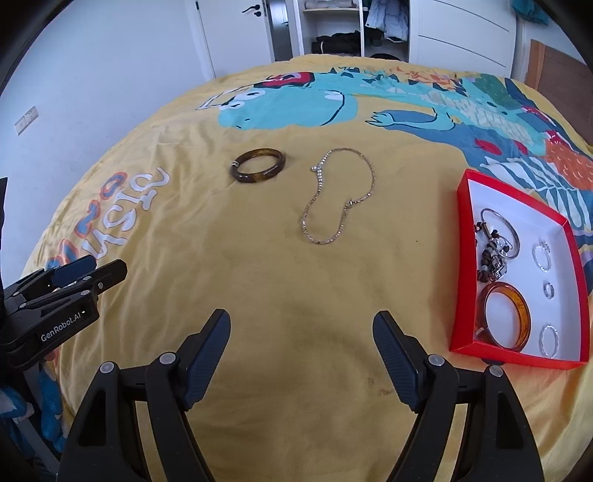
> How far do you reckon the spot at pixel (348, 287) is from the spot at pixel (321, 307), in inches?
1.2
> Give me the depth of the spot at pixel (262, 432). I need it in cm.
12.6
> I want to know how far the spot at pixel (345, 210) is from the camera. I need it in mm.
238
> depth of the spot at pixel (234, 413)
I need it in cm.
13.5
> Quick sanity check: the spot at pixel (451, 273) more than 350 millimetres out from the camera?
No.
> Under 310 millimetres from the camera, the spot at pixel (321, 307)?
Yes.
